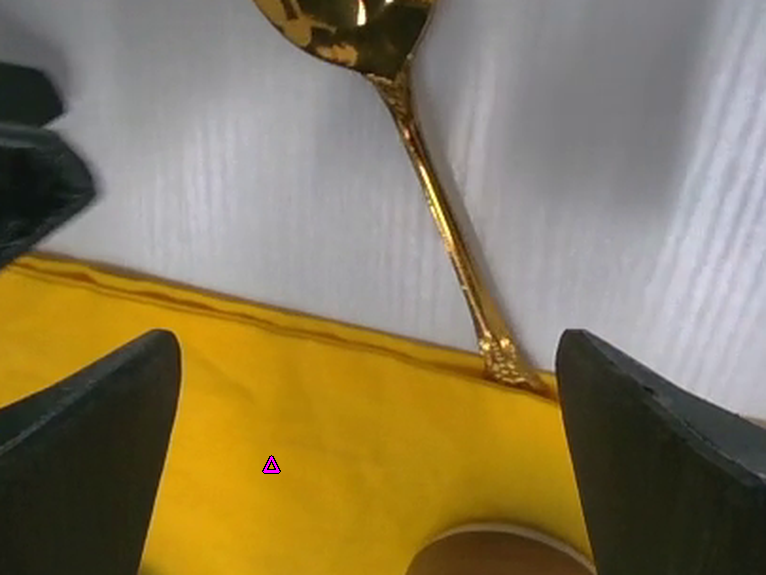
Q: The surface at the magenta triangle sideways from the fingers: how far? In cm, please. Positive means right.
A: -3.3
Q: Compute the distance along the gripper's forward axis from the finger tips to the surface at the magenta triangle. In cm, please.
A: 2.0
